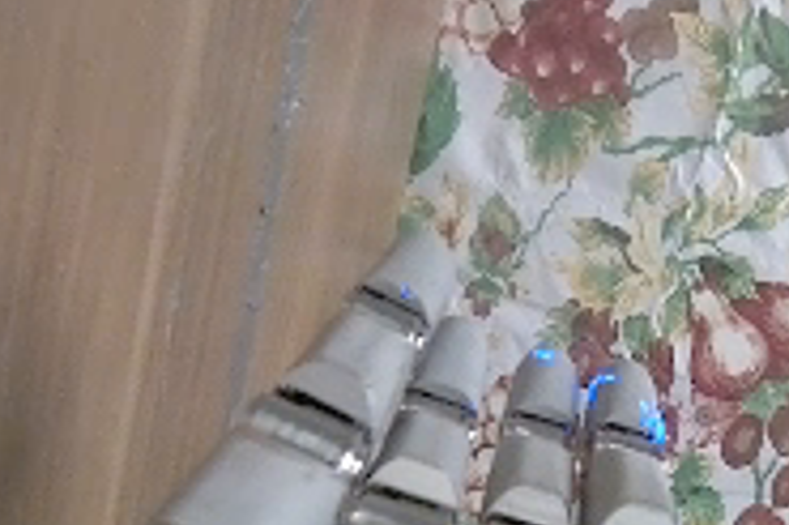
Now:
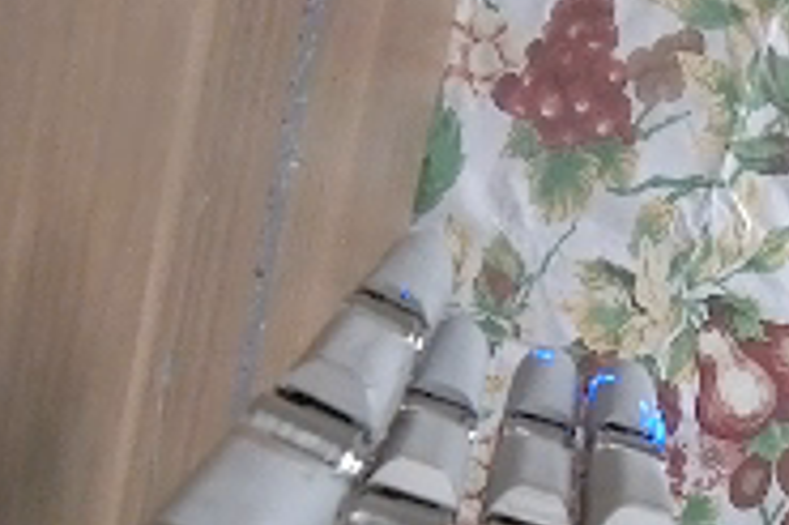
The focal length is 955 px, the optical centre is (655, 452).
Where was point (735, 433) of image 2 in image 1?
[728, 391]
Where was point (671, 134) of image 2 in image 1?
[665, 94]
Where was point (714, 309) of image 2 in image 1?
[707, 269]
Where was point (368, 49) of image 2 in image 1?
out of view
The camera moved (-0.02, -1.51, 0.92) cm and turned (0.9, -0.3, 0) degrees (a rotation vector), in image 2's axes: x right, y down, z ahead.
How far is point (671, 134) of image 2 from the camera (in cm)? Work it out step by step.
In image 1: (665, 94)
Lens distortion: small, but non-square pixels can throw off triangulation
Depth ≈ 56.5 cm
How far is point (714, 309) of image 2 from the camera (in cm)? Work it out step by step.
In image 1: (707, 269)
Lens distortion: small, but non-square pixels can throw off triangulation
Depth ≈ 59.2 cm
